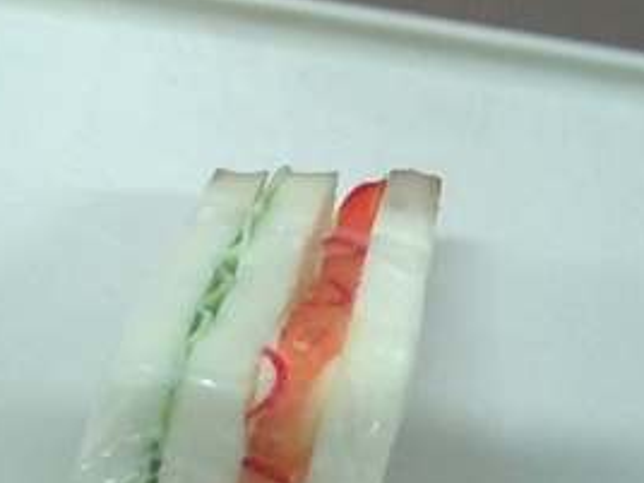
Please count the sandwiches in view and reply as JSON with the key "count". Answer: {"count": 1}
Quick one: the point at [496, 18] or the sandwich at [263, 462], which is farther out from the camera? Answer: The point at [496, 18]
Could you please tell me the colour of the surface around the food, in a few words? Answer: Pale bluish white
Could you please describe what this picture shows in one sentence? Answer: A sandwich in clear plastic wrap, with green and orange-red fillings between slices of white bread, lies on a pale surface.
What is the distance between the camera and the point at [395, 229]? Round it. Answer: Approx. 16 cm
